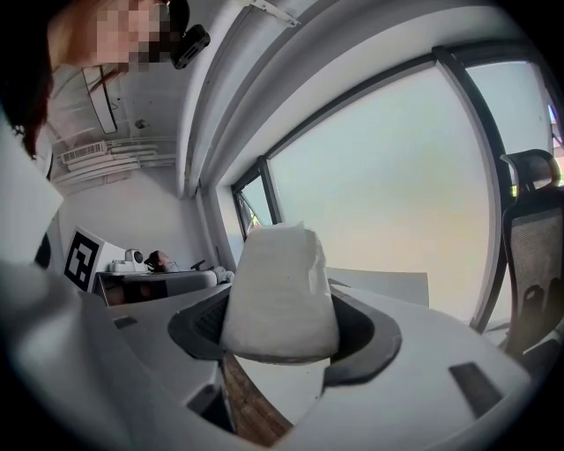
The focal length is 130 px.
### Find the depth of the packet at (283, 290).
7.9 centimeters

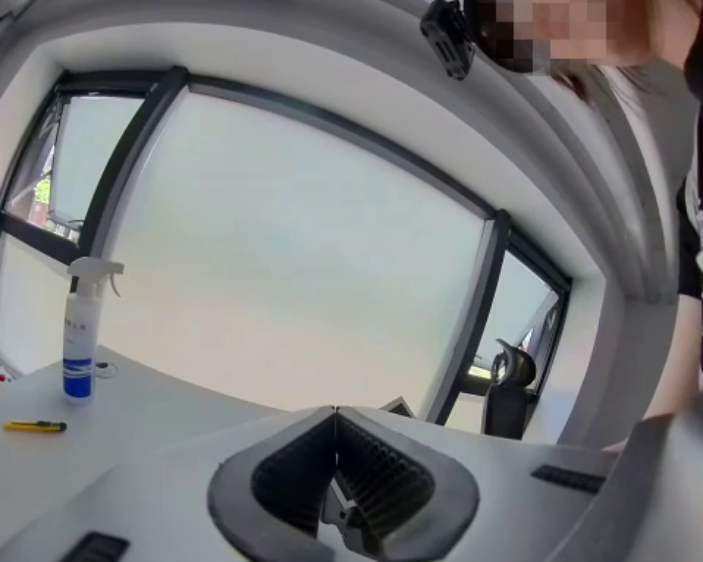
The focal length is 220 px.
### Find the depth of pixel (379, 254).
90.4 centimeters

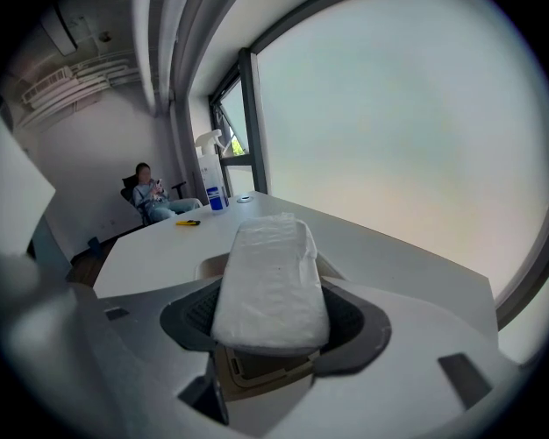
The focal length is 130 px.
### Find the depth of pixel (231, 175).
163.9 centimeters

